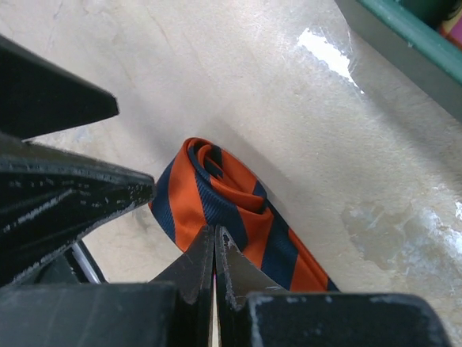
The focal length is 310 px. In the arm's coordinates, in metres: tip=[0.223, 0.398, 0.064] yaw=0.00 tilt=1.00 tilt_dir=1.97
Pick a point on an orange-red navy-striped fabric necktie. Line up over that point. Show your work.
Orange-red navy-striped fabric necktie: pixel (205, 188)
Going straight down, the gripper lands at: (258, 224)
Error right in the picture ~ -0.006 m
Error up in the picture ~ 0.021 m
Picture right, in the arm's axes = (cos(yaw), sin(yaw)) = (cos(0.00), sin(0.00)) = (1.000, 0.000)
Picture up, in the arm's axes = (-sin(yaw), cos(yaw)) = (0.000, 1.000)
Move = error right * picture right + error up * picture up = -0.006 * (1.000, 0.000) + 0.021 * (0.000, 1.000) = (-0.006, 0.021) m
New position = tip + move = (0.223, 0.398) + (-0.006, 0.021) = (0.217, 0.419) m
Length of the move = sqrt((-0.006)**2 + 0.021**2) = 0.022 m
Lined up already (within 0.02 m)? 0.022 >= 0.02, so no
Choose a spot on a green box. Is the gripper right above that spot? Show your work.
Green box: pixel (414, 47)
Going straight down, the gripper lands at: (258, 224)
Error right in the picture ~ 0.081 m
Error up in the picture ~ 0.055 m
Picture right, in the arm's axes = (cos(yaw), sin(yaw)) = (cos(0.00), sin(0.00)) = (1.000, 0.000)
Picture up, in the arm's axes = (-sin(yaw), cos(yaw)) = (0.000, 1.000)
Move = error right * picture right + error up * picture up = 0.081 * (1.000, 0.000) + 0.055 * (0.000, 1.000) = (0.081, 0.055) m
New position = tip + move = (0.223, 0.398) + (0.081, 0.055) = (0.304, 0.453) m
Length of the move = sqrt(0.081**2 + 0.055**2) = 0.098 m
Lined up (within 0.02 m)? 0.098 >= 0.02, so no
